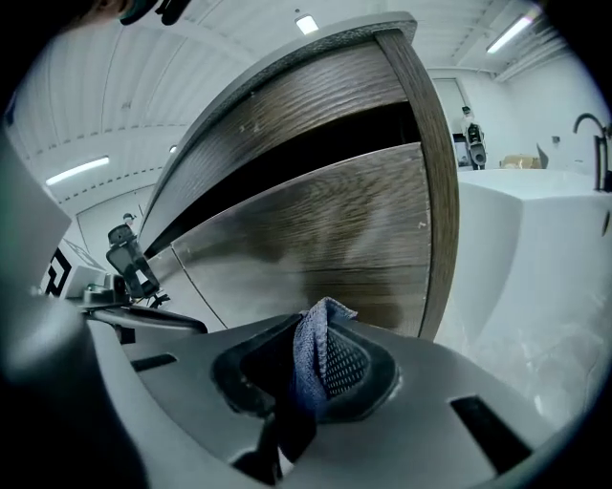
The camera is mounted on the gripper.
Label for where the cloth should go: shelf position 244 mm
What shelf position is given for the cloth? The shelf position given for the cloth is 244 mm.
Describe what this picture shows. A fisheye view from a gripper holding a blue cloth in front of a wood-grain cabinet, with a glossy white basin and a black faucet to the right in a white room.
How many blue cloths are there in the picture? There is one blue cloth.
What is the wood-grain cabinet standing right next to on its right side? A glossy white tub or basin
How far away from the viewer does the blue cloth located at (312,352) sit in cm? 8
